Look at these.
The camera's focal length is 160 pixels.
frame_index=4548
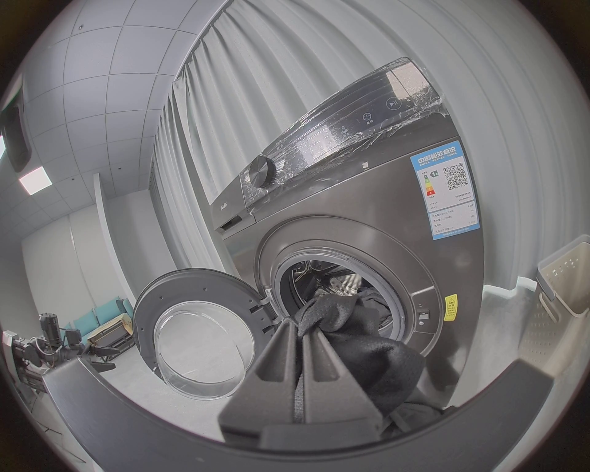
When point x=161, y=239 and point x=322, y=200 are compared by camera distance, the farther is point x=161, y=239.
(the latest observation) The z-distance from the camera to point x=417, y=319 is 219 mm.
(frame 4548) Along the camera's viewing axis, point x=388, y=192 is 189 mm out.
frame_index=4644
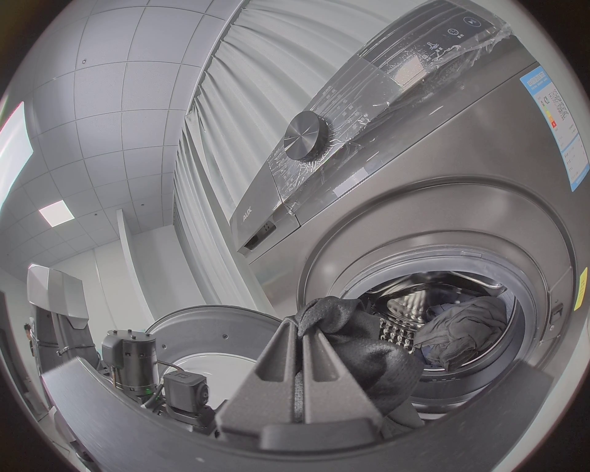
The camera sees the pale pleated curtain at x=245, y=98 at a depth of 863 mm.
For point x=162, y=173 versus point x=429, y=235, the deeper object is point x=162, y=173.
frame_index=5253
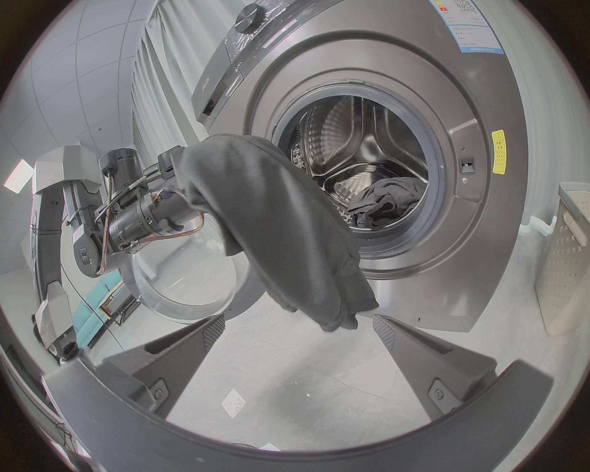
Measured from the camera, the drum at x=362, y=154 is 459 mm away.
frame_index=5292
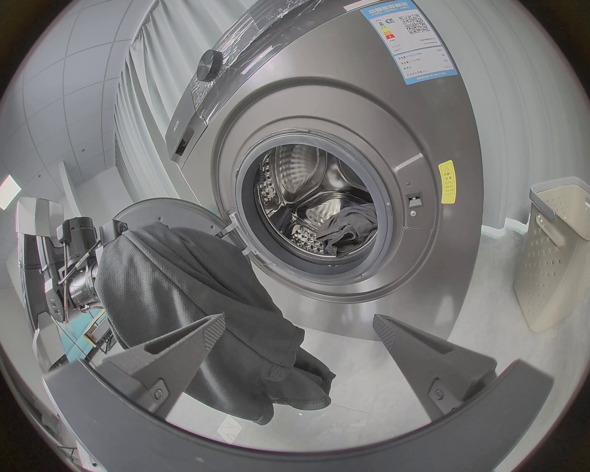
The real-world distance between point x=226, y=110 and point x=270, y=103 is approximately 87 mm.
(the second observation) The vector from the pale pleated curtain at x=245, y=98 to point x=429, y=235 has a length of 1286 mm.
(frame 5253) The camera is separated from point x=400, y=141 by 366 mm.
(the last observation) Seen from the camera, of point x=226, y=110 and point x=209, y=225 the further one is point x=209, y=225.
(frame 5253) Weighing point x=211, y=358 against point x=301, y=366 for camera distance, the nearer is point x=301, y=366.
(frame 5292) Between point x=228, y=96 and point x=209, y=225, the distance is 279 mm.
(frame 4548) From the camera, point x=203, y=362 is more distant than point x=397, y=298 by 131 mm.
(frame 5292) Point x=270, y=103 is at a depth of 195 mm.
